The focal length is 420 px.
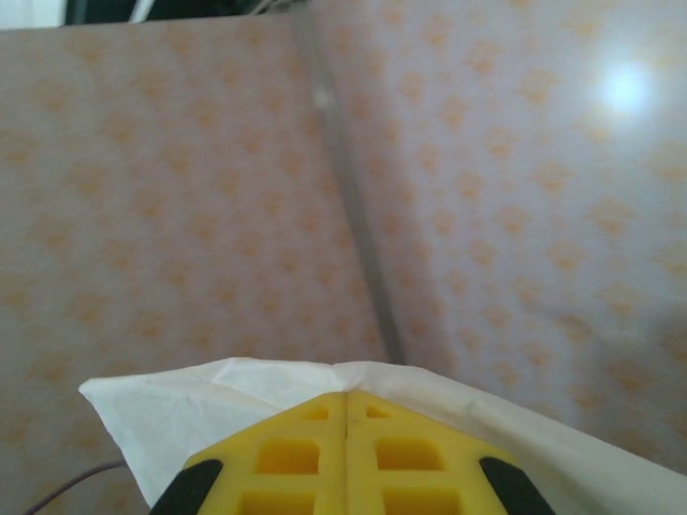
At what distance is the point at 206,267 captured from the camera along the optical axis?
0.757 meters

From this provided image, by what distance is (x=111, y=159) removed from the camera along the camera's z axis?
0.660 m

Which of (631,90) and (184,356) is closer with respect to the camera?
(631,90)

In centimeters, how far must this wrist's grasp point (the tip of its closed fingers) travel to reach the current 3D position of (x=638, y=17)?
56.4

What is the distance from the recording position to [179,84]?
718 mm

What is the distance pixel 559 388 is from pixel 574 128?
43.6 cm

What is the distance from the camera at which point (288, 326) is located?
0.863 metres

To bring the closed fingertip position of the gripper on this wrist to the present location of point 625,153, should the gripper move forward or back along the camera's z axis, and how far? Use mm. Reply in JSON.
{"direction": "forward", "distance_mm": 420}

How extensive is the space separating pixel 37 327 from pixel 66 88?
358 millimetres

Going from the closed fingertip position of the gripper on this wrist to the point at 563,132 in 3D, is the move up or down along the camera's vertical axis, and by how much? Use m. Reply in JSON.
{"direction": "up", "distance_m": 0.198}

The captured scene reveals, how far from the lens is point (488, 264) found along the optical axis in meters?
0.738

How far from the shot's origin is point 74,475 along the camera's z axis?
0.643 metres

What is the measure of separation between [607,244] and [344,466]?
62.3cm

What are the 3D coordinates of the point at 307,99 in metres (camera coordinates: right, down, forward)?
(-0.084, -0.321, 0.867)

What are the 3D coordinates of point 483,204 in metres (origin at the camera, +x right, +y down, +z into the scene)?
(0.227, -0.083, 0.700)

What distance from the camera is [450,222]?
770mm

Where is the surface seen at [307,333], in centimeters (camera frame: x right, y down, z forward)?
(-8.5, 16.8, 89.0)

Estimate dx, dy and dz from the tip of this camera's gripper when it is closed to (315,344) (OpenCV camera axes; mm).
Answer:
(-71, 160, 810)

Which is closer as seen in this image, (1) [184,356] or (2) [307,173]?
(1) [184,356]

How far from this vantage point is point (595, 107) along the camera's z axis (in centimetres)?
51.9

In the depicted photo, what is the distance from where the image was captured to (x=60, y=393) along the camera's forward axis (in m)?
0.630

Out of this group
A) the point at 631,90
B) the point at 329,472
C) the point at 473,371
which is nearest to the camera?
the point at 329,472

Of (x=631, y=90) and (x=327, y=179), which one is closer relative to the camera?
(x=631, y=90)

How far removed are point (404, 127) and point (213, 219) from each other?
0.388 metres

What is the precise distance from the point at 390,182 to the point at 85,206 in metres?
0.538

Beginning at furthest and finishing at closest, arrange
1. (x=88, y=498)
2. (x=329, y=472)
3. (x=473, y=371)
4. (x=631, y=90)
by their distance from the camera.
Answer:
(x=473, y=371)
(x=88, y=498)
(x=631, y=90)
(x=329, y=472)

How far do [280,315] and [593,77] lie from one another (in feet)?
2.137
